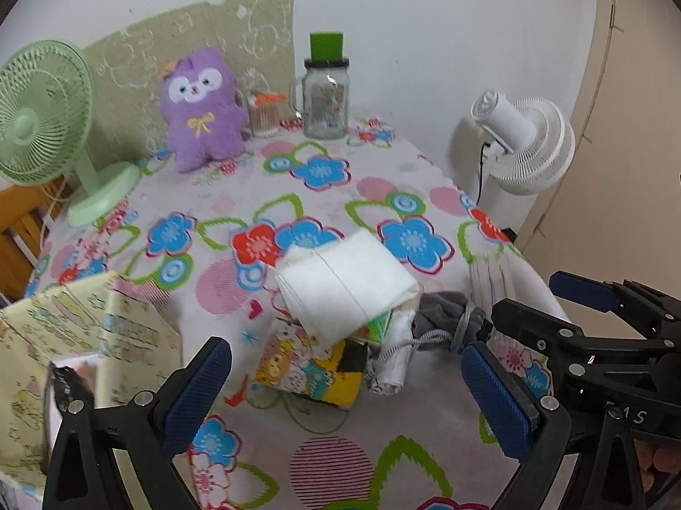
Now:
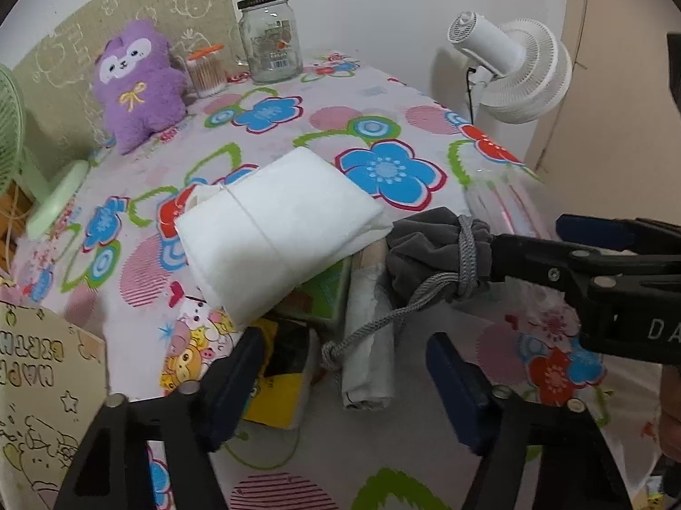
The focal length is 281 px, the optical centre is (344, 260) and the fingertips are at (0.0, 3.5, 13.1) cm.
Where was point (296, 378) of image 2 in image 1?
[358, 375]
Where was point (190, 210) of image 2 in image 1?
[292, 264]
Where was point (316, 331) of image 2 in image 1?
[370, 349]
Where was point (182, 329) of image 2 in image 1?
[274, 340]
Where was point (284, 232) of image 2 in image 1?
[361, 291]
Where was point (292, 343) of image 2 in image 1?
[353, 352]
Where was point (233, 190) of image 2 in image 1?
[324, 257]
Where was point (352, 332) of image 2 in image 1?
[388, 348]
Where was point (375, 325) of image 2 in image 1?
[401, 345]
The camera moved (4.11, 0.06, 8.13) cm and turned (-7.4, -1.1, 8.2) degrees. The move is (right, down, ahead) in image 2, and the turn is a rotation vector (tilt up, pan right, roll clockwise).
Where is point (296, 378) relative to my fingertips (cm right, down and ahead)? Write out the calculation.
Same point in image 1: (358, 375)
Lens distortion: too large to triangulate
Estimated depth ~ 10.6 cm
Right of the camera ~ -1.9 cm
Down from the camera ~ 4.8 cm
From the fingertips = (right, down, depth) - fingertips = (-1.9, 4.8, 10.6) - (0.0, 3.5, 13.1) = (-1.9, 1.3, -2.5) cm
Between the fingers? maybe
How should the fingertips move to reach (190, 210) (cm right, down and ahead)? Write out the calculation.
Same point in image 1: (292, 264)
Lens distortion: too large to triangulate
Estimated depth ~ 12.3 cm
Right of the camera ~ -7.7 cm
Down from the camera ~ -2.5 cm
From the fingertips = (right, down, depth) - fingertips = (-7.7, -2.5, 12.3) - (0.0, 3.5, 13.1) = (-7.7, -6.0, -0.8) cm
Between the fingers? no
